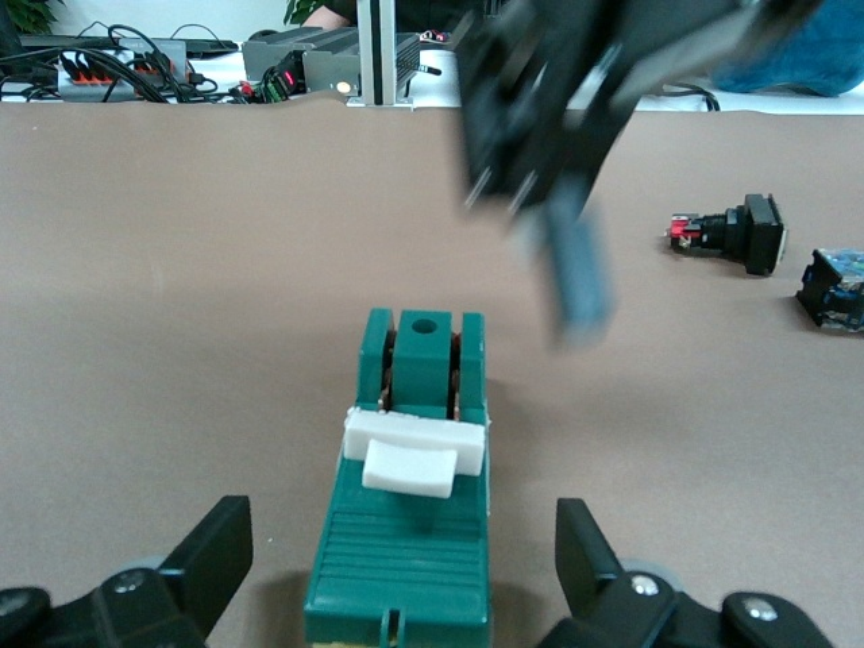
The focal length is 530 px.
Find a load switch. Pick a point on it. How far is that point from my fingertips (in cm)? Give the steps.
Where the fingertips would meet: pixel (403, 527), depth ~ 16.4 cm
Load switch: pixel (405, 520), depth ~ 13.5 cm
Forward = object depth - fingertip depth = 13.5 - 16.4 = -2.9 cm
Right of the fingertips ~ 0.2 cm
Down from the fingertips ~ -1.3 cm
Straight-line distance = sqrt(forward**2 + right**2 + down**2) = sqrt((-2.9)**2 + 0.2**2 + (-1.3)**2) = 3.2 cm
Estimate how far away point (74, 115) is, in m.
0.589
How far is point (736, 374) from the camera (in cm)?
23.4
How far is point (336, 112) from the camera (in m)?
0.607
